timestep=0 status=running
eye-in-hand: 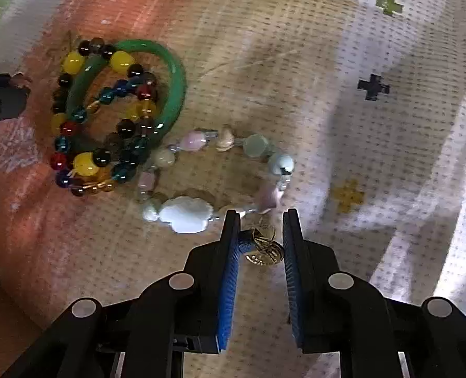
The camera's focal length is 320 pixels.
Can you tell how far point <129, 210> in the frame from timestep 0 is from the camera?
149 mm
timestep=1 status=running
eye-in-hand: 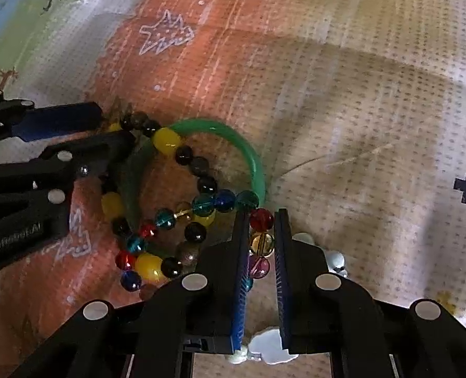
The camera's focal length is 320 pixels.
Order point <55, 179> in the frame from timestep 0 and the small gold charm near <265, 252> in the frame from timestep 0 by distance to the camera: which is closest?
the small gold charm near <265, 252> in the frame from timestep 0
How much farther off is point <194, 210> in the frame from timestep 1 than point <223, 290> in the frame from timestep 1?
62 mm
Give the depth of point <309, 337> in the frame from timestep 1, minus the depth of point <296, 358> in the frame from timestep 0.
-50 mm
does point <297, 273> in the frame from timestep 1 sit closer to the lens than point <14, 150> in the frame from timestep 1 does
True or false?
true
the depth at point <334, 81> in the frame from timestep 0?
144 mm
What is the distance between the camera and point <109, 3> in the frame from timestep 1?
205 mm
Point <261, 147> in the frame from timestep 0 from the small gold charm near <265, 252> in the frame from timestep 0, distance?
47 mm
